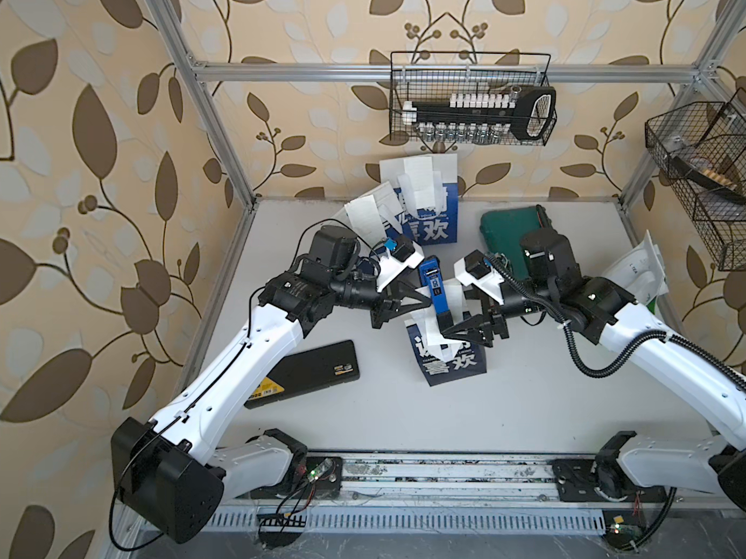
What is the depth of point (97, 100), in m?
0.689
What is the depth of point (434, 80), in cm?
93.9
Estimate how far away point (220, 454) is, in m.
0.519
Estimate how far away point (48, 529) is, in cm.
61.1
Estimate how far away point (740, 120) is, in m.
0.794
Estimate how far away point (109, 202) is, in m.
0.715
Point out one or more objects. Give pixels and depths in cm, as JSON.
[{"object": "large blue white tote bag", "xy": [428, 227], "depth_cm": 106.4}, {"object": "black socket tool set", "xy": [530, 113], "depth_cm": 85.5}, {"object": "dark brush in basket", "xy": [715, 180], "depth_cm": 76.5}]
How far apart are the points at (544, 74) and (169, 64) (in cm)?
85.4
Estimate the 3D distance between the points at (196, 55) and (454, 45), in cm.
59.7
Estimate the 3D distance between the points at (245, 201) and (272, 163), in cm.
16.8
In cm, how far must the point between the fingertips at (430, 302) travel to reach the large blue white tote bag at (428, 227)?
40.9
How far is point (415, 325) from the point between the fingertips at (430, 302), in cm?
7.6
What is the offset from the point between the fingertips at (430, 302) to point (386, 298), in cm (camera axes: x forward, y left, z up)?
-7.8, 7.1, 1.8
